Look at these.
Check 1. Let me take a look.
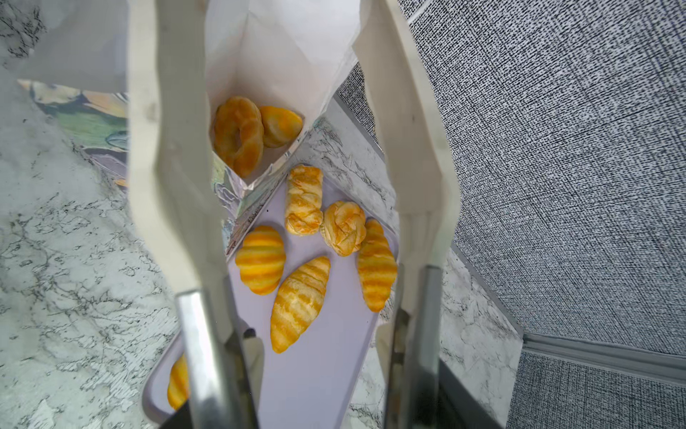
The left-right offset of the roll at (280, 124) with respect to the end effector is 6.8 cm to the left.
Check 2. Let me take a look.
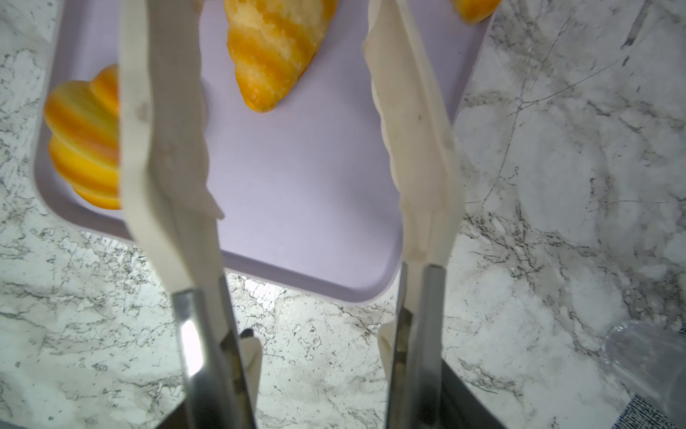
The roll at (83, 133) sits 15.7 cm from the gripper's fingertips.
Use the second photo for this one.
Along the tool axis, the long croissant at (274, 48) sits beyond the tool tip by 10.9 cm.
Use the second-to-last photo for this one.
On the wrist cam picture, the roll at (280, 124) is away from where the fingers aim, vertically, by 3.3 cm up.
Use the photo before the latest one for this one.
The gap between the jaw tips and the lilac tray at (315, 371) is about 33.1 cm.
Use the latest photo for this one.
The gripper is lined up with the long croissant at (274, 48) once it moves 3.3 cm to the left and 10.2 cm up.
